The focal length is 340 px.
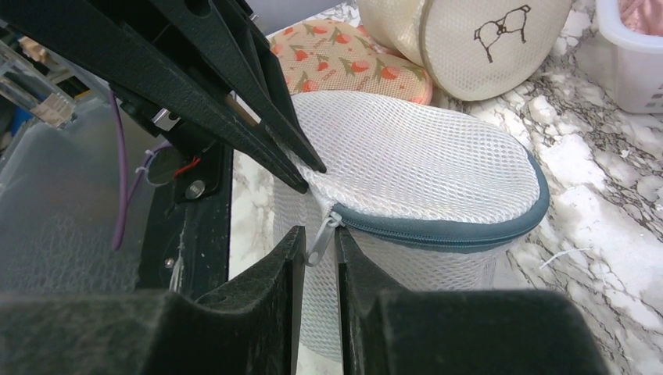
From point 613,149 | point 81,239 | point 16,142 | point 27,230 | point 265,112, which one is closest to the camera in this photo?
point 265,112

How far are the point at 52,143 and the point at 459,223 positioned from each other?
0.846 meters

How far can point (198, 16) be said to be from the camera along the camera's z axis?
0.122 m

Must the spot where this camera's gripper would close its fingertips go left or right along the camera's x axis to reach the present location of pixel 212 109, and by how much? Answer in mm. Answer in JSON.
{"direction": "left", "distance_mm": 40}

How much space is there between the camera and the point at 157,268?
0.401 metres

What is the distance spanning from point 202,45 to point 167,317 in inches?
4.61

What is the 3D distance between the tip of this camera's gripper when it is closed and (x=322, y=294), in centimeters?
4.8

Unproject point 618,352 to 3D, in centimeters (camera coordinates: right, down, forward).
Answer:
(19.1, 10.9, 22.5)

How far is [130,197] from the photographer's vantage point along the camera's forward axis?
49.6cm

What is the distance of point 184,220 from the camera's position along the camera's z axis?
16.96 inches

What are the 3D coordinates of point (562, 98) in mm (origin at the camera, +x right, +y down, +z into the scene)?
(236, -95, 346)

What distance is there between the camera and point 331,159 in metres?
0.160

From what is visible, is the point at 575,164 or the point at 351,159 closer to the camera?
the point at 351,159

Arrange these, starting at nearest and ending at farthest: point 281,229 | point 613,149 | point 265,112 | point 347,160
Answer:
point 265,112 → point 347,160 → point 281,229 → point 613,149

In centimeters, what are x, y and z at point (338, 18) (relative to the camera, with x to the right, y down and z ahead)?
(0.8, -29.5, 57.9)

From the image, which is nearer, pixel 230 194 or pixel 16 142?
pixel 230 194

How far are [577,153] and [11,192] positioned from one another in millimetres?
893

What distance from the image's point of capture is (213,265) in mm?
379

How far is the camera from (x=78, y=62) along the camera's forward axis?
115 millimetres

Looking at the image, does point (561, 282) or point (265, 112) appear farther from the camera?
point (561, 282)

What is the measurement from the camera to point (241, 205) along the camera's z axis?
41.6 cm

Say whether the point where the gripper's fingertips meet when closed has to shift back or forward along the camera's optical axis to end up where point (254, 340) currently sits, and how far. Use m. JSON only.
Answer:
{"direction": "back", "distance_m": 0.098}

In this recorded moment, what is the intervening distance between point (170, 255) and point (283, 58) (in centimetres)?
29.9

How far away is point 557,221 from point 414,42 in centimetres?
21.5

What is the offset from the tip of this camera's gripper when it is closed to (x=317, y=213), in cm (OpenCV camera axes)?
(-0.1, -0.8, 0.1)

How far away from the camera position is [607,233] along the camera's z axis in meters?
0.265

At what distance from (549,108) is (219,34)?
34.3cm
